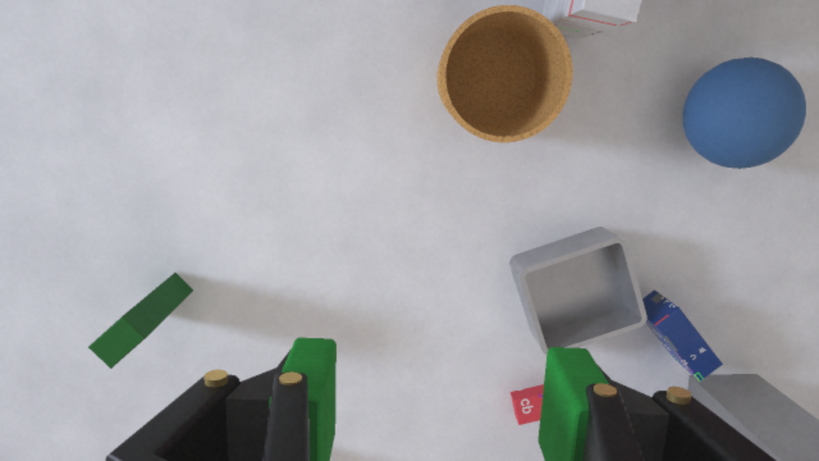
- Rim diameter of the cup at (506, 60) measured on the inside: 2.6 in
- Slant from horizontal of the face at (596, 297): 0°
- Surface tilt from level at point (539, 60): 85°
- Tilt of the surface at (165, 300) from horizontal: 90°
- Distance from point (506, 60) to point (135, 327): 10.7 in
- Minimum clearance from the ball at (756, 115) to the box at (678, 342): 3.6 in
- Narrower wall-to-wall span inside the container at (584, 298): 2.2 in
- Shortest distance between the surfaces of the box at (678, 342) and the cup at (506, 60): 6.0 in
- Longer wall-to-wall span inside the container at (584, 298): 2.5 in
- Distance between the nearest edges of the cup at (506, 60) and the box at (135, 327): 8.1 in
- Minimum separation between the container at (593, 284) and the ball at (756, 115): 2.8 in
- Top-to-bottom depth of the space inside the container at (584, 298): 1.2 in
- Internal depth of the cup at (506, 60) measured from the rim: 2.3 in
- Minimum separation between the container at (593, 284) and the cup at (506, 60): 3.3 in
